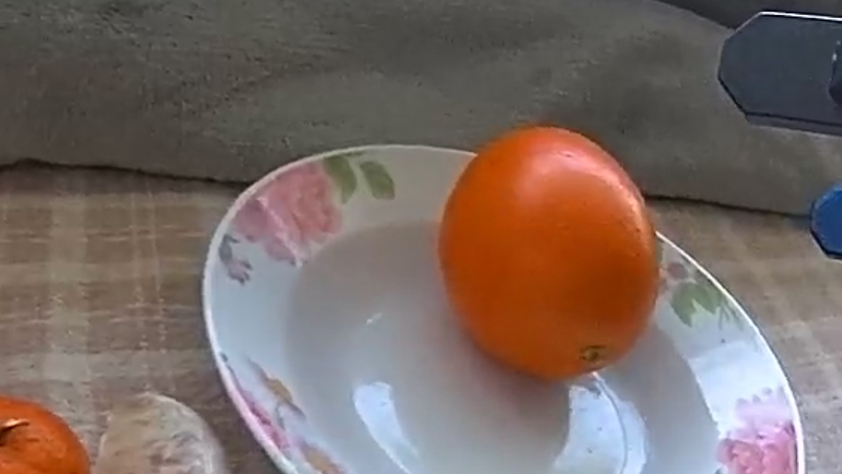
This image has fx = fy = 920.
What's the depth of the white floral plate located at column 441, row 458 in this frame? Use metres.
0.244 metres.
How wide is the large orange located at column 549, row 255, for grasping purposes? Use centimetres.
6.2 centimetres.
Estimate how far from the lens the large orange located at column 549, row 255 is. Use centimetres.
24.4 centimetres.
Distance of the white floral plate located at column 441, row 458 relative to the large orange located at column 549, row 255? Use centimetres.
6.2 centimetres.
